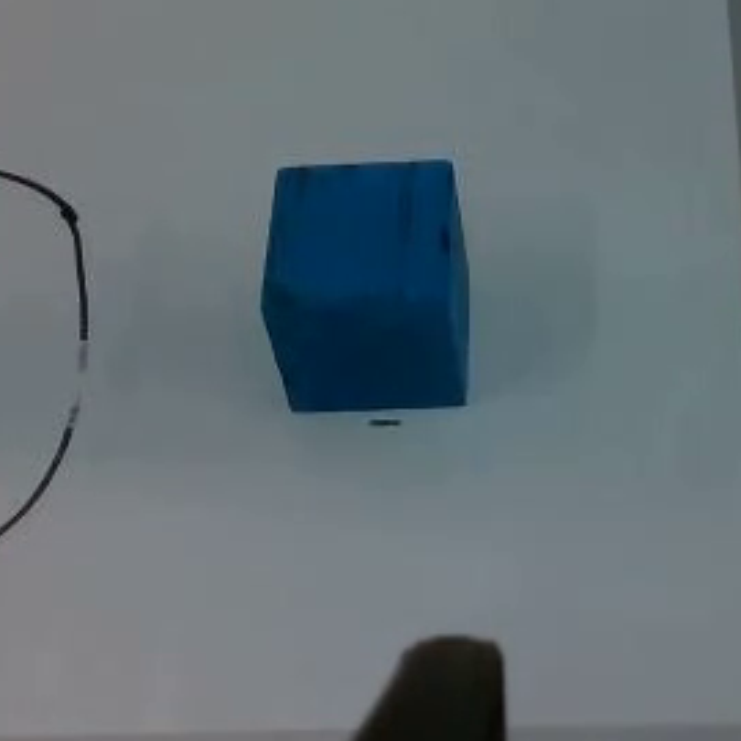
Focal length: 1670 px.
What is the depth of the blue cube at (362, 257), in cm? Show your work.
Physical span ≈ 6.7 cm
Opposite edges: (358, 166), (370, 410)
Apparent span = √((370 - 358)² + (410 - 166)²) = 244 px
Depth = focal length × physical span / apparent span = 1670 × 6.7 / 244 = 45.9 cm
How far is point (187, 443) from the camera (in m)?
0.461
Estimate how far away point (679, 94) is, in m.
0.538
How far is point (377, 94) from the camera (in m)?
0.546
